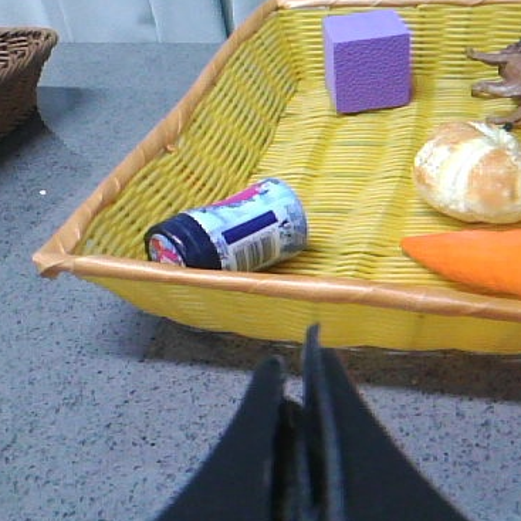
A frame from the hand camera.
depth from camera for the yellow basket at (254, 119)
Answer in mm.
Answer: about 543 mm
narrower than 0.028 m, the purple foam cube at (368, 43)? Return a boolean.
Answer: false
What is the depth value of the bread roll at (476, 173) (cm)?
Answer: about 40 cm
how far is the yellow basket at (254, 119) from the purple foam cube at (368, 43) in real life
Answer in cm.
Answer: about 10 cm
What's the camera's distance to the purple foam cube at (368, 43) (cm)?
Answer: about 53 cm
